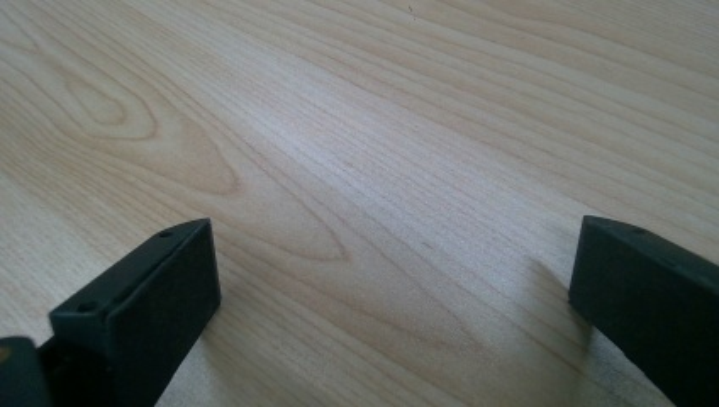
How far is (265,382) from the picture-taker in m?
0.09

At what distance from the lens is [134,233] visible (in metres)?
0.10

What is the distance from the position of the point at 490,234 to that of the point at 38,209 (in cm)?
13.3

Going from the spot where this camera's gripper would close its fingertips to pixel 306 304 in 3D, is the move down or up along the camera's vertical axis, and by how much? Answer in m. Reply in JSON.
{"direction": "down", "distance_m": 0.020}

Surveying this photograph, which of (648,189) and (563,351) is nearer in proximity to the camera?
(563,351)

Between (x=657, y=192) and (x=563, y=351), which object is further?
(x=657, y=192)

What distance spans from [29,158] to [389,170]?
0.11 m

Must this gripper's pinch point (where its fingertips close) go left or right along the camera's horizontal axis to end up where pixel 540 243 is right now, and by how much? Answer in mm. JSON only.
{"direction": "right", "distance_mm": 42}

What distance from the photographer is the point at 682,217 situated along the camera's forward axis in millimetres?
107

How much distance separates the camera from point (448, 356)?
0.295 ft

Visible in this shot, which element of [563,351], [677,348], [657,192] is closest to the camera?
[677,348]

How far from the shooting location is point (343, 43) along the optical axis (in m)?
0.14

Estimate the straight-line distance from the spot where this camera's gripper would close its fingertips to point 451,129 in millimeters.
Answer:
39

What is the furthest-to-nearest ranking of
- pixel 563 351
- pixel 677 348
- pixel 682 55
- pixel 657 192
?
pixel 682 55
pixel 657 192
pixel 563 351
pixel 677 348

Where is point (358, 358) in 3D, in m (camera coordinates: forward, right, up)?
(0.090, 0.000, -0.038)

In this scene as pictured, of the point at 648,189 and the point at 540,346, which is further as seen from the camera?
the point at 648,189

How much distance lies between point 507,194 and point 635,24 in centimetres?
10.1

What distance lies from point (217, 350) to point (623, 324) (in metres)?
0.09

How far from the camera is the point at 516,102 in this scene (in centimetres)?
12.7

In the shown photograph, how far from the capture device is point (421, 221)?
0.11 m

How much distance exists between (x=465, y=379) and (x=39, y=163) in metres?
0.14

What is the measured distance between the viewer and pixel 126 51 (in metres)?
0.14

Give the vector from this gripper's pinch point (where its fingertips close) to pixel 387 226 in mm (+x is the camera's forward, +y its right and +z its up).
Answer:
(-7, -1, 0)

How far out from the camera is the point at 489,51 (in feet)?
0.46

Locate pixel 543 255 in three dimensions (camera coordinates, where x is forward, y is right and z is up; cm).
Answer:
(10.2, 5.1, -1.4)

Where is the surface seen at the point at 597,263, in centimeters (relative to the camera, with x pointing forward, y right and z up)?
(7.6, 4.9, -1.3)
